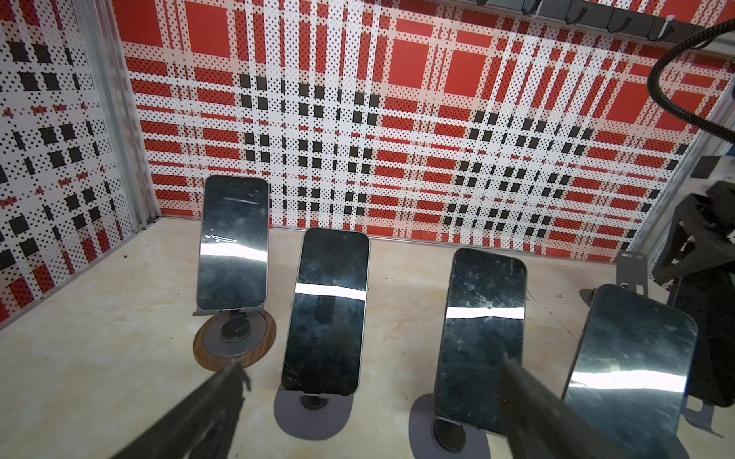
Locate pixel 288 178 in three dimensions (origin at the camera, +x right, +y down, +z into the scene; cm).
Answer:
(-18.0, -11.0, 60.7)

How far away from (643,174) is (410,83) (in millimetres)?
596

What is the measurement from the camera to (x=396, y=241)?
2.015 feet

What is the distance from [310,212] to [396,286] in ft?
0.95

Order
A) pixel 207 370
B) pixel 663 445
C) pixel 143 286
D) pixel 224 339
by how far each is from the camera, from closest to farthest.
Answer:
1. pixel 663 445
2. pixel 207 370
3. pixel 224 339
4. pixel 143 286

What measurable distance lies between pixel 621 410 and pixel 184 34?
75.1 cm

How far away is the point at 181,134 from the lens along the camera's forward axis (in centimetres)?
54.4

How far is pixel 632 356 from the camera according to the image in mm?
233

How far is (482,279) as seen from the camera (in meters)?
0.26

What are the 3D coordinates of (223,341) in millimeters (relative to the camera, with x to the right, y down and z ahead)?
(-174, 127, 327)

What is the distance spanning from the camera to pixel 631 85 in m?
0.54

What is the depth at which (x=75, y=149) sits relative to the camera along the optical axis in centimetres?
44.5

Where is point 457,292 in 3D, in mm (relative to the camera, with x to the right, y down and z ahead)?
(88, 58, 262)

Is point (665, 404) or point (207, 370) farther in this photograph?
point (207, 370)

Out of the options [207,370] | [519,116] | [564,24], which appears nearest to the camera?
[207,370]

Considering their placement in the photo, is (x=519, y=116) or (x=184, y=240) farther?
(x=519, y=116)

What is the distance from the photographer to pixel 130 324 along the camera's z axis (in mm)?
342

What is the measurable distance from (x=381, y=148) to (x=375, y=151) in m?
0.01

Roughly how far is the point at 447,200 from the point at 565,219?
0.31 m

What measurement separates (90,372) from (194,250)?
0.756 feet

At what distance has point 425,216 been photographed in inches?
26.54

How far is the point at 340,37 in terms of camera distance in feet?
1.59

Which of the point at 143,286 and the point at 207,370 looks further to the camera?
the point at 143,286
